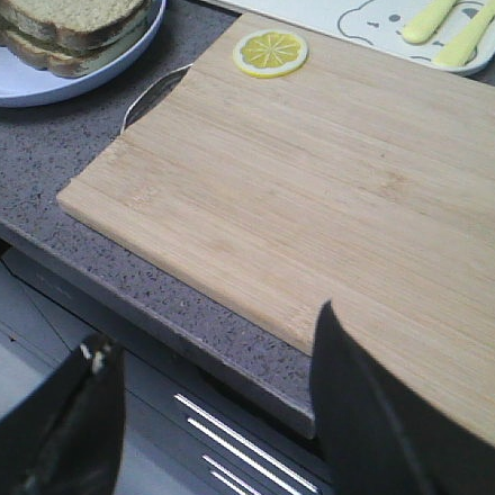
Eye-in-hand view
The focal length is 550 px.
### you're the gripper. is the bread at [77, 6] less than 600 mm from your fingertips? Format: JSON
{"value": true}

